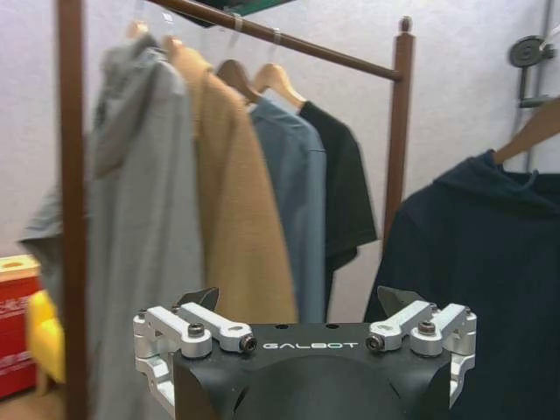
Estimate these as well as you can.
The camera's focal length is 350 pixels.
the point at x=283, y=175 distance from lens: 0.54 metres
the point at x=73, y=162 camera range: 0.53 metres
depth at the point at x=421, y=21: 1.50 metres
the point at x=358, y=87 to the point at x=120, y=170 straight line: 1.35 metres
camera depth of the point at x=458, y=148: 1.50 metres
